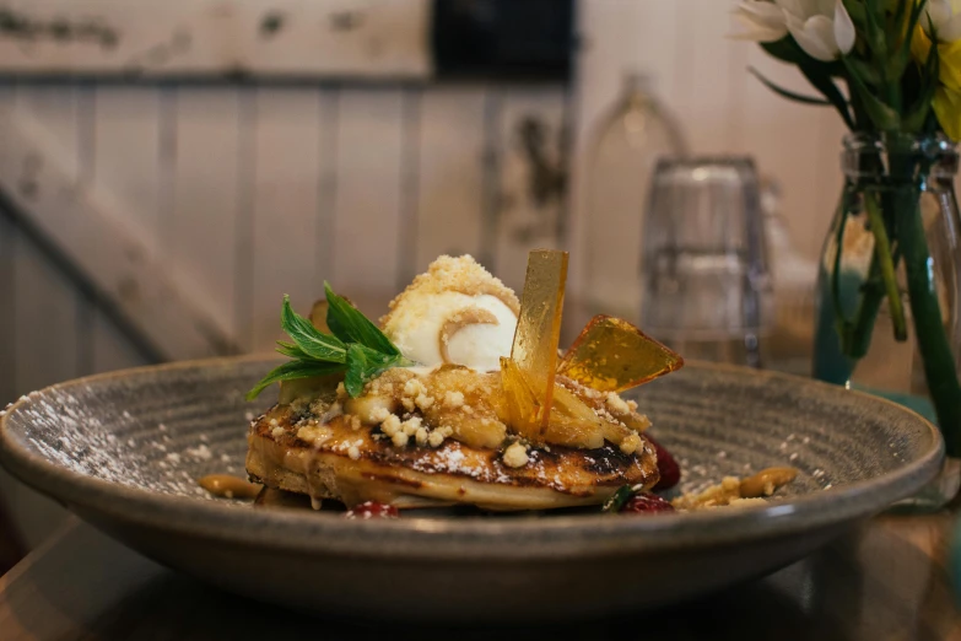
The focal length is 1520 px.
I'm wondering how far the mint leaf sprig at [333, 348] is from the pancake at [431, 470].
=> Around 61 millimetres, point to point.
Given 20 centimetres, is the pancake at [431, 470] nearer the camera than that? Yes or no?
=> No.
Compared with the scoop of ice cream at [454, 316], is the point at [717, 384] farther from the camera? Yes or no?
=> Yes.
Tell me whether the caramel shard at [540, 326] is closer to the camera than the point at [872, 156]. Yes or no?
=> Yes.
